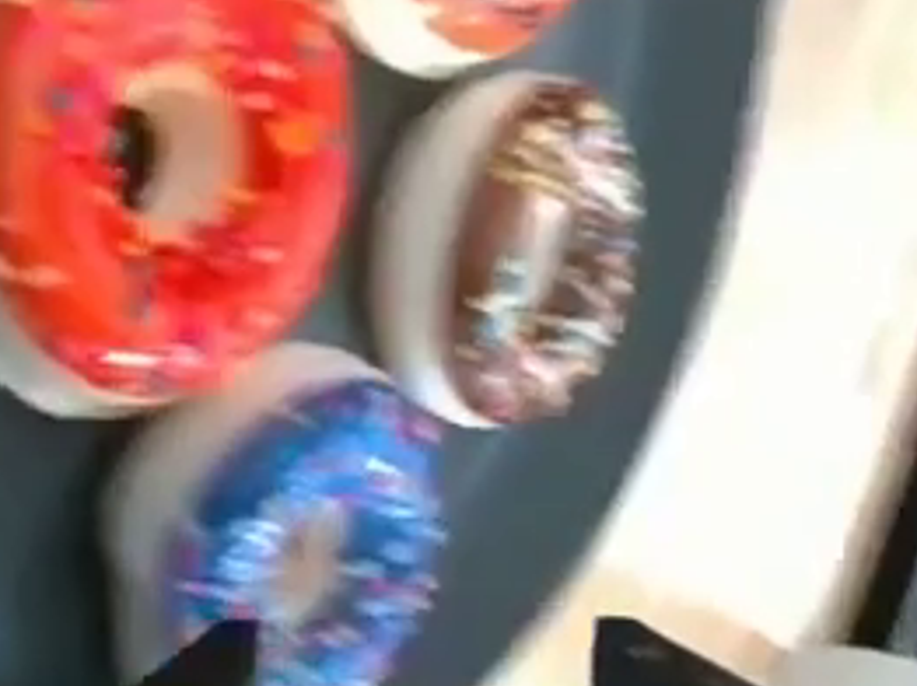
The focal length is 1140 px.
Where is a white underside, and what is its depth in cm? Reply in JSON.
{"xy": [159, 481], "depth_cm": 12.2}
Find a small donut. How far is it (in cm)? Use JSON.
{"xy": [106, 120], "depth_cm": 9.4}
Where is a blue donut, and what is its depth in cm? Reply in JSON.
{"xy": [330, 463], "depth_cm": 12.5}
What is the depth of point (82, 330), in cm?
9.7
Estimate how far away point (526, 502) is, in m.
0.177
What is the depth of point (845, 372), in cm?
34.8
